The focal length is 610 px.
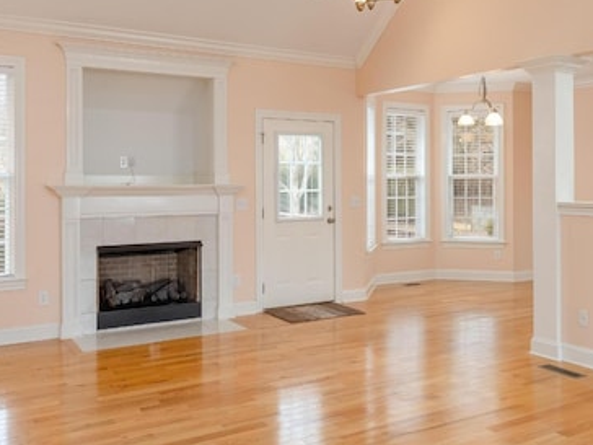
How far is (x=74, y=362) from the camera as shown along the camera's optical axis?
4.86m

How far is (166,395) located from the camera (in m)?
4.10

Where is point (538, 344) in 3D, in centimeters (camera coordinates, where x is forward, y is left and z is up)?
(496, -195, -98)

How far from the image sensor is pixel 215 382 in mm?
4355

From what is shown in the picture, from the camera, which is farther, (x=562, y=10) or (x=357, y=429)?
(x=562, y=10)

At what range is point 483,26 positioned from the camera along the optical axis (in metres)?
5.15

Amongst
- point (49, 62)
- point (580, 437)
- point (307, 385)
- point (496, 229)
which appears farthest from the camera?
point (496, 229)

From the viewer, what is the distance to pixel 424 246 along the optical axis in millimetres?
8724

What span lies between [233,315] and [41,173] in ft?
7.77

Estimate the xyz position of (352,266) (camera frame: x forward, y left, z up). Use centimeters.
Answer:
(725, -67, -51)

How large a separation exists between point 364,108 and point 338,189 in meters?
1.04

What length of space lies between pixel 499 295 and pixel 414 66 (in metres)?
3.11

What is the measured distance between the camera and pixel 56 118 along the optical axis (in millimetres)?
5533

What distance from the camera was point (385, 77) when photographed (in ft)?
21.5

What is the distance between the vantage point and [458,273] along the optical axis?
8697 mm

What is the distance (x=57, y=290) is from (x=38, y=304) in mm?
195

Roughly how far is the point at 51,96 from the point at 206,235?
198 cm

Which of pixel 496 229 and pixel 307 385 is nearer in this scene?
pixel 307 385

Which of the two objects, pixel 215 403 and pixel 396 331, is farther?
pixel 396 331

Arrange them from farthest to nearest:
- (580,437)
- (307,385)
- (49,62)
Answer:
(49,62), (307,385), (580,437)

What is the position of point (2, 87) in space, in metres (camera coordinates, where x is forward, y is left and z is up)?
(5.33, 2.57, 1.19)

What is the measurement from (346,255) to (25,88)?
150 inches

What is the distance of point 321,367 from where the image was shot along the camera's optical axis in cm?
467
